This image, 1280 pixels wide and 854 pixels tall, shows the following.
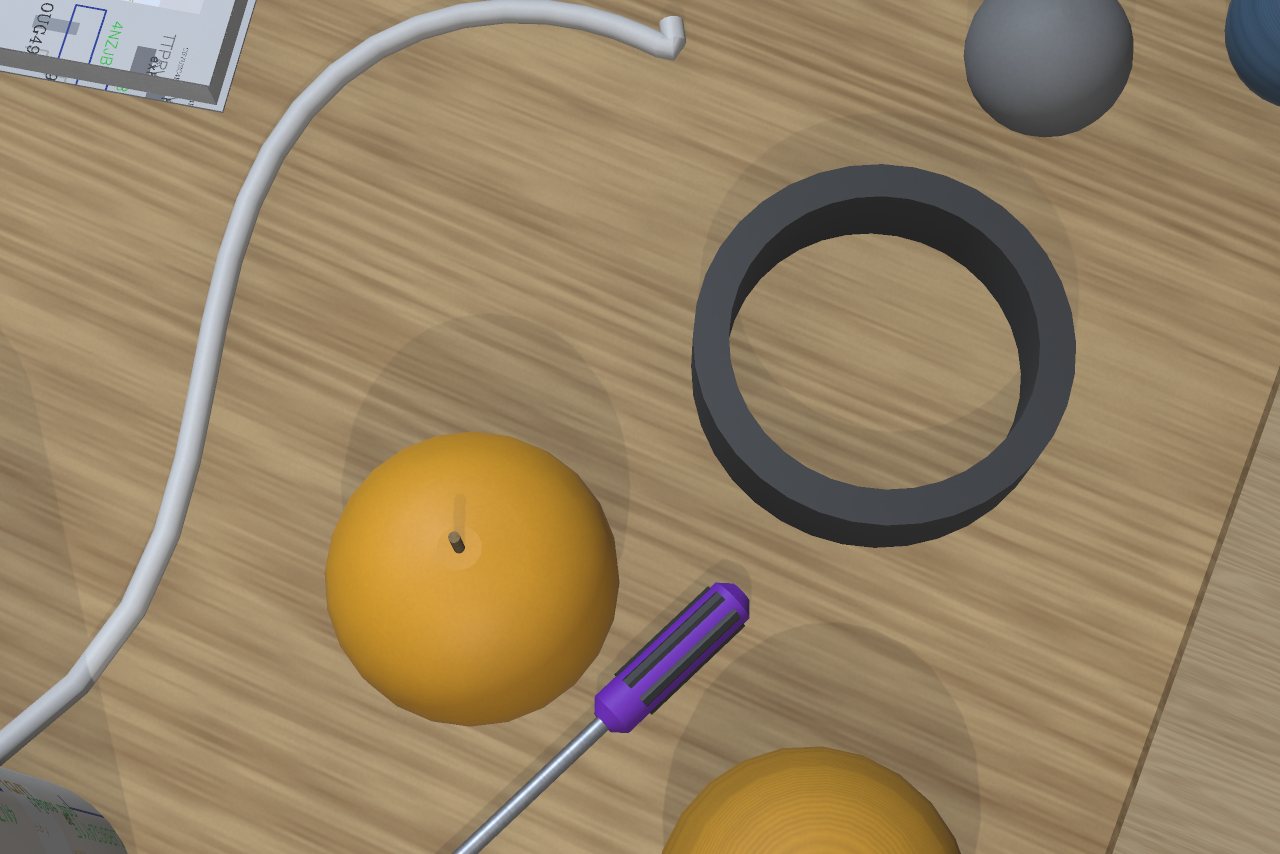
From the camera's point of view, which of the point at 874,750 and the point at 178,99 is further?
the point at 178,99

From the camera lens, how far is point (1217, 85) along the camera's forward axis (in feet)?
1.584

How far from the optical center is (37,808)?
0.372 meters

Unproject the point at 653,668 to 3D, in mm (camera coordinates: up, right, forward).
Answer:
(-58, 3, 426)

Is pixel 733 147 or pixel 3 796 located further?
pixel 733 147

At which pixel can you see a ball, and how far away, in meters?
(1048,62), 0.442 meters

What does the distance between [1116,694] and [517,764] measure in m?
0.147

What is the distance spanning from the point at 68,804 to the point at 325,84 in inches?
7.77

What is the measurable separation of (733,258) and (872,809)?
0.471 feet

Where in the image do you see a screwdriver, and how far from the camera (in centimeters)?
(636, 690), 42.5 centimeters

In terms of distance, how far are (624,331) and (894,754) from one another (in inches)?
5.00

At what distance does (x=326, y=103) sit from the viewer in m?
0.481

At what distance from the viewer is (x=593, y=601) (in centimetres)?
39.6

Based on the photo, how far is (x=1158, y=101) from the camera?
482mm

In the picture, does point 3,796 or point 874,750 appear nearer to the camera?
point 3,796

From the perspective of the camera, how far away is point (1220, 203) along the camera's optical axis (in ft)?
1.552

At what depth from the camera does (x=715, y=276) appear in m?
0.442

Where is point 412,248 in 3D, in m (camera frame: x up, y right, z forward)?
(0.047, -0.060, 0.471)

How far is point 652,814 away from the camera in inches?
16.88
